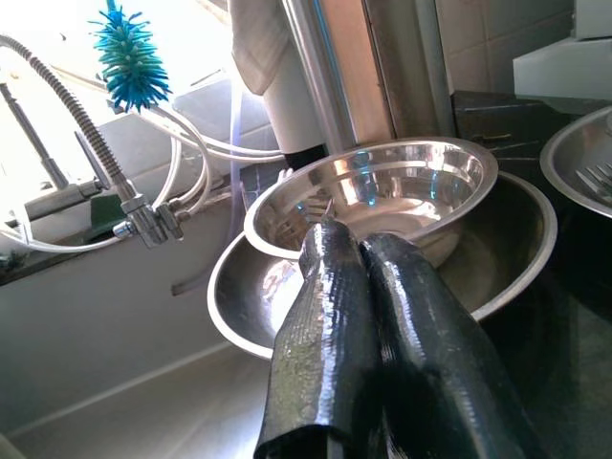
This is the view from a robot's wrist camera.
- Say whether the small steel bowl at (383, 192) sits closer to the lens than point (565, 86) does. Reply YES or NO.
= YES
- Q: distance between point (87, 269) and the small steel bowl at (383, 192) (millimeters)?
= 424
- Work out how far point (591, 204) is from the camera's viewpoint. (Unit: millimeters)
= 148
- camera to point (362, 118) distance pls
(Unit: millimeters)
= 308
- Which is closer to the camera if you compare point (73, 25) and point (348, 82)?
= point (348, 82)
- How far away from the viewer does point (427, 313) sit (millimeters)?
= 63
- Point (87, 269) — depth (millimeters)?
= 506
